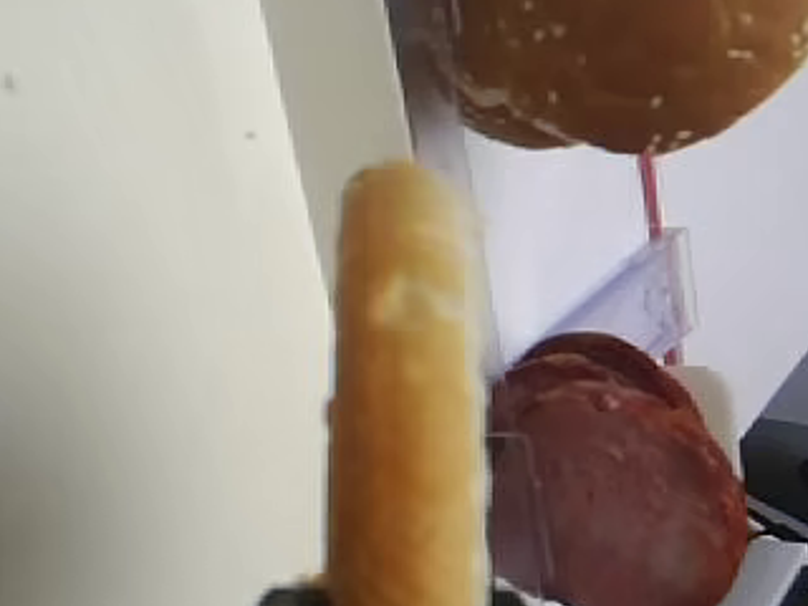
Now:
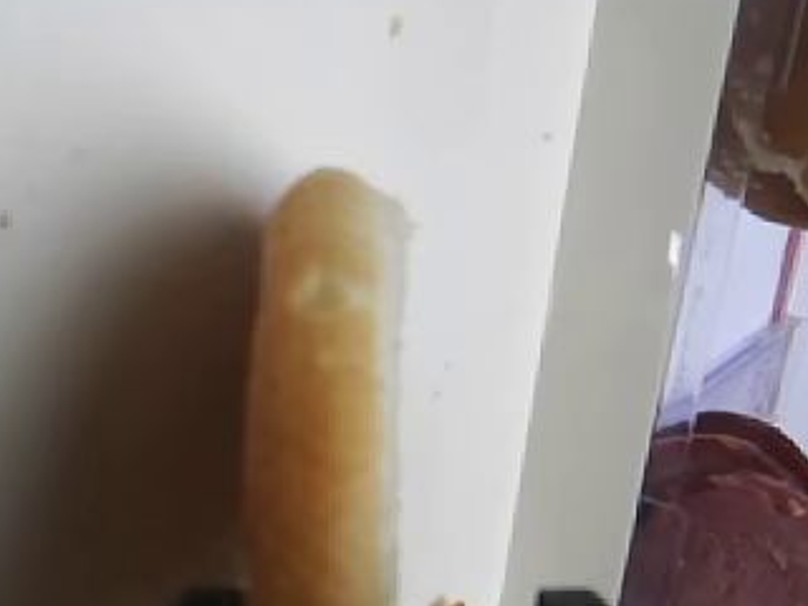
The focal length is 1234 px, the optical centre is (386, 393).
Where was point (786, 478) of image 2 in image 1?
[613, 378]
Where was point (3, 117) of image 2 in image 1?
out of view
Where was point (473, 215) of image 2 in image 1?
[185, 226]
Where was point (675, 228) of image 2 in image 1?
hidden
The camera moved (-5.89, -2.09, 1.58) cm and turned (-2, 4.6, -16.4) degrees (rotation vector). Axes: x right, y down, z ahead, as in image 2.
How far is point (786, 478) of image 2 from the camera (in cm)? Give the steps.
Match in image 1: (613, 378)
Lens distortion: small
Without the rotation = (613, 378) rotated by (2, -4.6, 16.4) degrees = (514, 386)
Disparity in x = 514 - 786 = -272 px
Pixels from centre = 514 - 386 = 128 px
Depth = (focal length * move right - pixels from centre * move ahead) / disparity = (1234 * (-5.89) - 128 * 1.58) / (-272) = (-7268.26 - 202.24) / (-272) = -7470.5 / (-272) = 27.5 cm
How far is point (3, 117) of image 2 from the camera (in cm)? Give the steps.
Match in image 1: out of view, so can't triangulate
Depth ~ 12.2 cm
